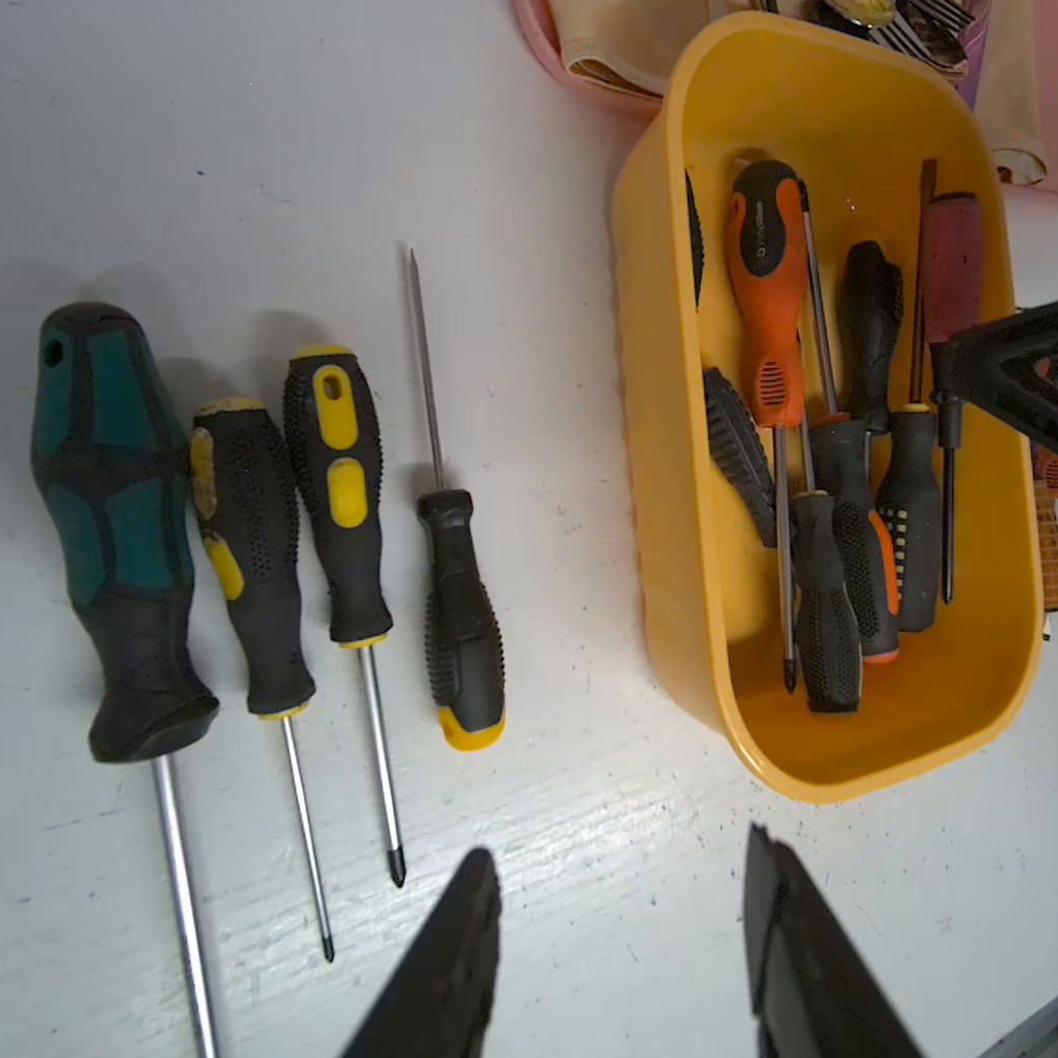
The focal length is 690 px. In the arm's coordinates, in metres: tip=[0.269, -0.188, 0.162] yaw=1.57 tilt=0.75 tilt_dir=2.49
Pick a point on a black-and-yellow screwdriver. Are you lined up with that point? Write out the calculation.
Black-and-yellow screwdriver: pixel (330, 402)
Where the gripper would land if it went straight down: (399, 694)
Gap right in the picture: about -0.026 m
Gap up in the picture: about 0.081 m
Picture right, in the arm's axes = (cos(yaw), sin(yaw)) = (cos(1.57), sin(1.57)) = (0.001, 1.000)
Picture up, in the arm's axes = (-sin(yaw), cos(yaw)) = (-1.000, 0.001)
Move = gap right * picture right + gap up * picture up = -0.026 * (0.001, 1.000) + 0.081 * (-1.000, 0.001) = (-0.081, -0.026) m
Target = tip + move = (0.269, -0.188) + (-0.081, -0.026) = (0.188, -0.214) m
Distance to move = sqrt((-0.081)^2 + (-0.026)^2) = 0.085 m
Lined up (within 0.02 m)? 0.085 >= 0.02, so no
